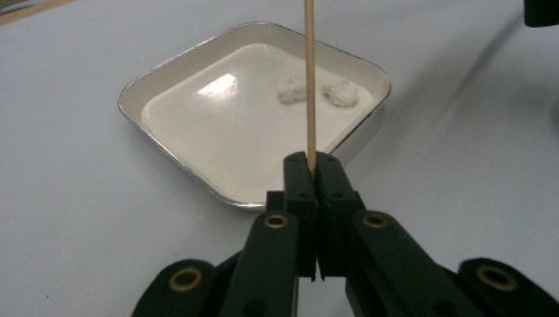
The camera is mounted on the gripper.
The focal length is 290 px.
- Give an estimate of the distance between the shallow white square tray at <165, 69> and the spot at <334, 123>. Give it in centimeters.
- approximately 13.5 centimeters
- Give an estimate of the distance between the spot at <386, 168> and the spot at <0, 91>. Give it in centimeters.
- approximately 30.9 centimeters
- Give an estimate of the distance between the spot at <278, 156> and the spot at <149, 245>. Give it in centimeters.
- approximately 8.8 centimeters
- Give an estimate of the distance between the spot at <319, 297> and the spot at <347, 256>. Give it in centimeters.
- approximately 6.7 centimeters
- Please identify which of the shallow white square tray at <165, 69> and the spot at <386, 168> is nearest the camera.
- the spot at <386, 168>
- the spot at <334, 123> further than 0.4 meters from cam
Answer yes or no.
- no
